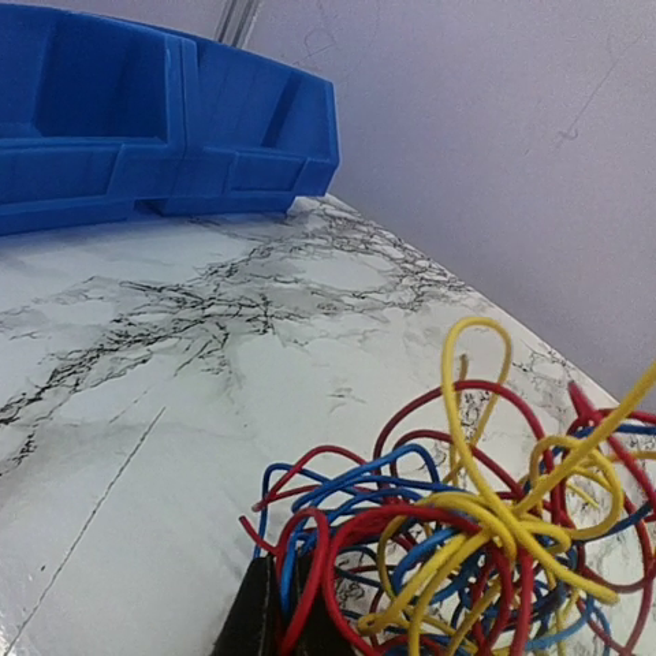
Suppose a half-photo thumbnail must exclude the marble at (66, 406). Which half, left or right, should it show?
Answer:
right
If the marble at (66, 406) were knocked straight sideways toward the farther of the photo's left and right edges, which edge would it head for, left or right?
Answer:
right
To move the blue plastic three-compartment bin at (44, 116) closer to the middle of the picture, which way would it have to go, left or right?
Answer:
right
